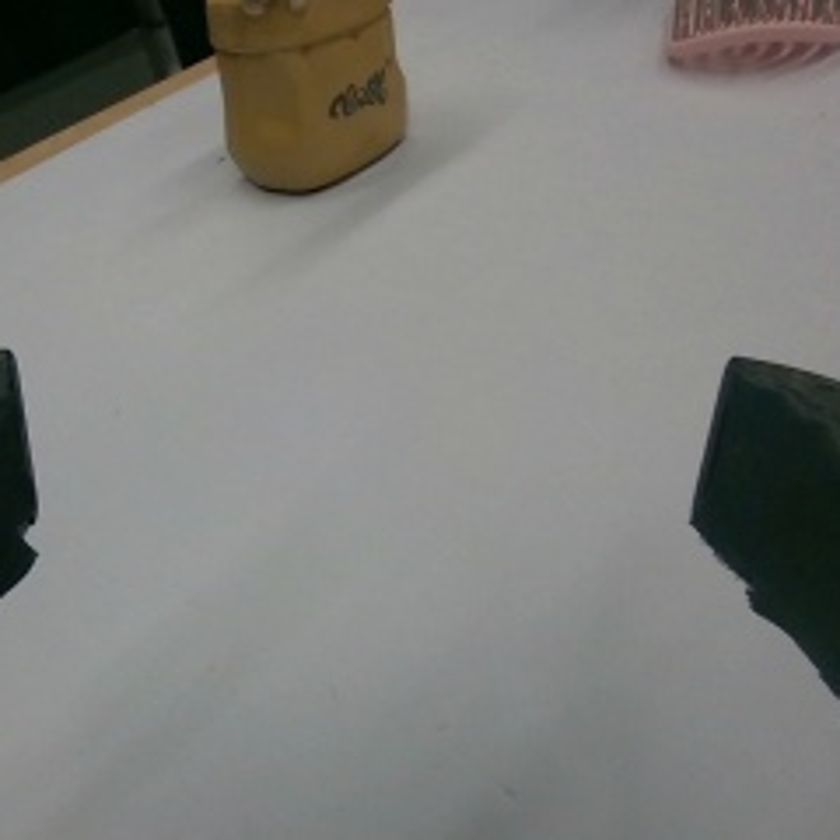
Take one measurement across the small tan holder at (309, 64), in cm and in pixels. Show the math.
Actual span ≈ 7.8 cm
Edge pixels: (225, 101), (401, 73)
Span in the image = √((401 − 225)² + (101 − 73)²) = 178 px
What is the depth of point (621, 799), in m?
0.133
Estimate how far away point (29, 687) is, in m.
0.176
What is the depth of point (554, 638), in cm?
15.7
